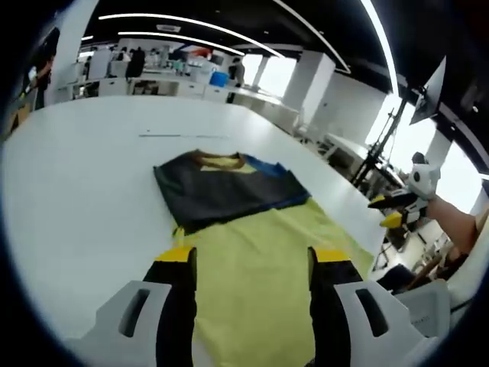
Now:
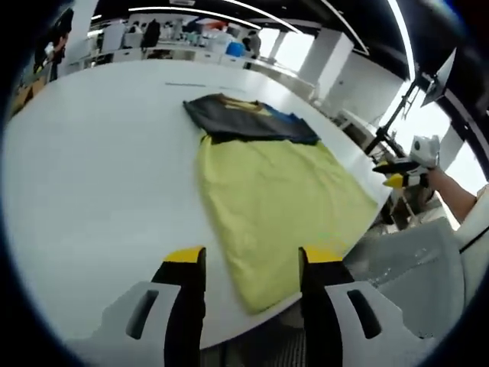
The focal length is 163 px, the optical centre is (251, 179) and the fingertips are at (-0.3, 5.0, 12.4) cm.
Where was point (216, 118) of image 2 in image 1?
[191, 193]
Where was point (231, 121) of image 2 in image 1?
[208, 195]
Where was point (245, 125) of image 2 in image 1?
[224, 199]
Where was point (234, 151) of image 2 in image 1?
[213, 238]
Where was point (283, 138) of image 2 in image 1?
[268, 208]
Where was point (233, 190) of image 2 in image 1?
[213, 298]
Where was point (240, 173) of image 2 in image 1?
[220, 273]
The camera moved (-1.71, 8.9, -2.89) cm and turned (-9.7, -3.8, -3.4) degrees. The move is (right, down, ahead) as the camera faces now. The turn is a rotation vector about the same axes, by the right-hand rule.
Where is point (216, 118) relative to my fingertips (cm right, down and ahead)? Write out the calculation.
In image 1: (191, 193)
Lens distortion: too large to triangulate
Depth by eye ≈ 28.7 cm
Right of the camera ≈ -6.6 cm
Down from the camera ≈ -11.6 cm
From the fingertips = (right, down, depth) - fingertips = (-6.6, -11.6, 28.7) - (-0.3, 5.0, 12.4) = (-6.3, -16.6, 16.3) cm
Between the fingers? no
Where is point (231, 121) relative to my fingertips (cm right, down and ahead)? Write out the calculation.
In image 1: (208, 195)
Lens distortion: too large to triangulate
Depth by eye ≈ 29.9 cm
Right of the camera ≈ -3.8 cm
Down from the camera ≈ -11.3 cm
From the fingertips = (right, down, depth) - fingertips = (-3.8, -11.3, 29.9) - (-0.3, 5.0, 12.4) = (-3.5, -16.3, 17.5) cm
Between the fingers? no
